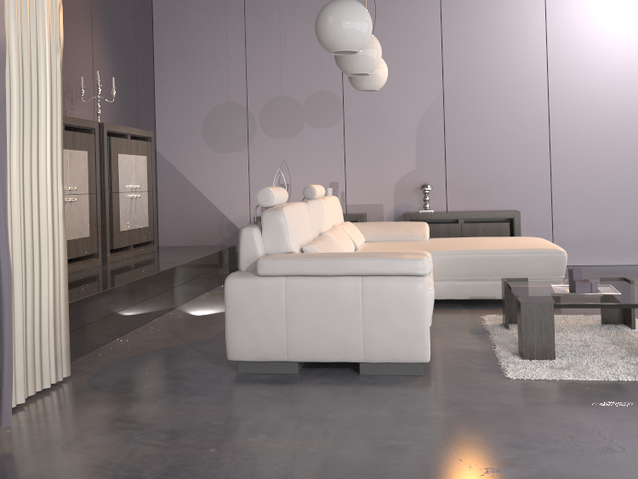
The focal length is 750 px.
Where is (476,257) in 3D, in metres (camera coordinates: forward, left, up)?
(5.10, -1.06, -0.12)

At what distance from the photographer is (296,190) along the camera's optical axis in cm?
769

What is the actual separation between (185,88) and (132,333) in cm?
386

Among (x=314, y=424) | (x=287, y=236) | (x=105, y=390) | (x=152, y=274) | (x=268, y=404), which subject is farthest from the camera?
(x=152, y=274)

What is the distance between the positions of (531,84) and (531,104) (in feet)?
0.63

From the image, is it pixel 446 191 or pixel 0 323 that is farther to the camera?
pixel 446 191

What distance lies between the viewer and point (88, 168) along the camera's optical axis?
17.6 feet

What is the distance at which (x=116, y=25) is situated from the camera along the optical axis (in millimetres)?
6838

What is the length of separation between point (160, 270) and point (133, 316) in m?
0.56

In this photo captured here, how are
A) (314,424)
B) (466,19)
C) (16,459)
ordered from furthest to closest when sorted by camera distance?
(466,19), (314,424), (16,459)

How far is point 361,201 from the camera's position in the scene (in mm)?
7611

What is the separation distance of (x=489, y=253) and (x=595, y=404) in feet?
7.23

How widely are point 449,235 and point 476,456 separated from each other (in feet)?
15.6

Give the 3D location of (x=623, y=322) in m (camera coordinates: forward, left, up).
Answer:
(4.40, -1.74, -0.47)

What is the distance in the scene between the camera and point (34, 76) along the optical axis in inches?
125

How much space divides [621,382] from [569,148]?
14.6 feet

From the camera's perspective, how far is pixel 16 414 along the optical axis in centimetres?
298

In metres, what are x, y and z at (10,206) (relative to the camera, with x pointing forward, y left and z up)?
(2.98, 1.23, 0.13)

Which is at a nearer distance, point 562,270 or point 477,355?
point 477,355

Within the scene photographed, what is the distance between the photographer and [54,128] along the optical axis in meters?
3.33

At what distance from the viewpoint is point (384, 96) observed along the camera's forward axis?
7.49 meters

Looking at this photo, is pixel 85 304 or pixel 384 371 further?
pixel 85 304

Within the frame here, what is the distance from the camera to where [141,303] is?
480cm
